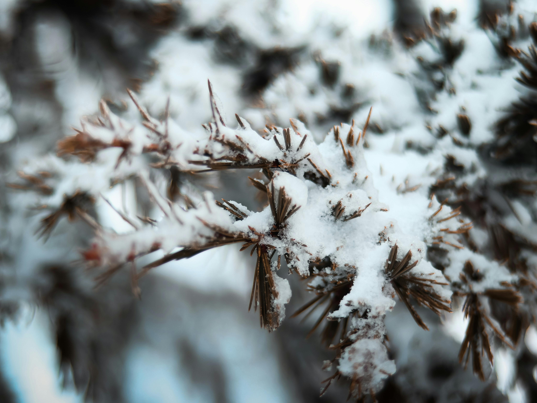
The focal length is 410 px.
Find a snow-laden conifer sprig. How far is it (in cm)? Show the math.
Position in the image: (282, 233)
Edges: (30, 164), (506, 283)
Size in pixels = √((506 − 30)² + (283 − 164)²) = 491 px
Physical size ≈ 19.0 cm
Distance = focal length × physical size ÷ size in pixels = 410 × 19.0 ÷ 491 = 15.9 cm
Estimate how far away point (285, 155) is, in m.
0.161
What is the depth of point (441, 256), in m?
0.196
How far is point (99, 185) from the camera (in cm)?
22.1
